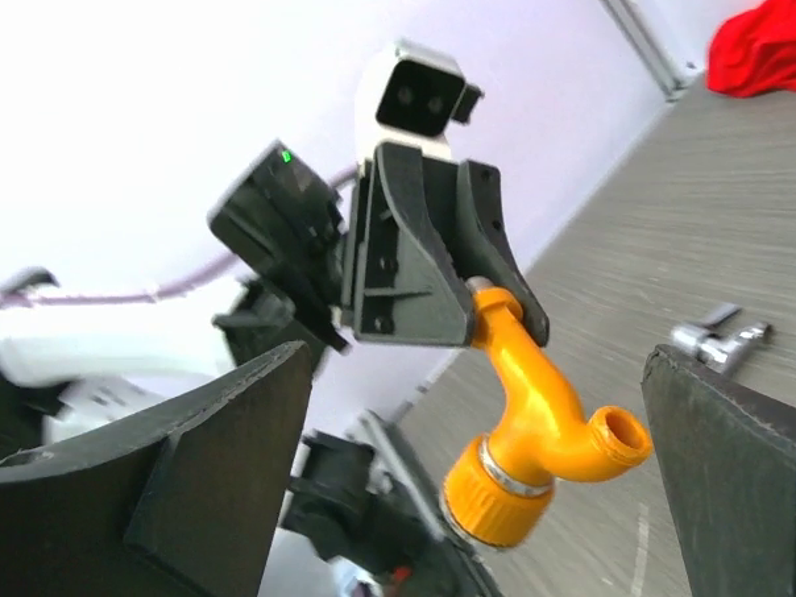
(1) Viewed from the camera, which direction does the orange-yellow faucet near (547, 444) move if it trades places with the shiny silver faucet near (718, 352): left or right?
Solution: right
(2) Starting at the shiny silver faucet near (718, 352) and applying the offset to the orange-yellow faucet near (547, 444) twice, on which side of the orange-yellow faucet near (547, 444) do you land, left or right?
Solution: left
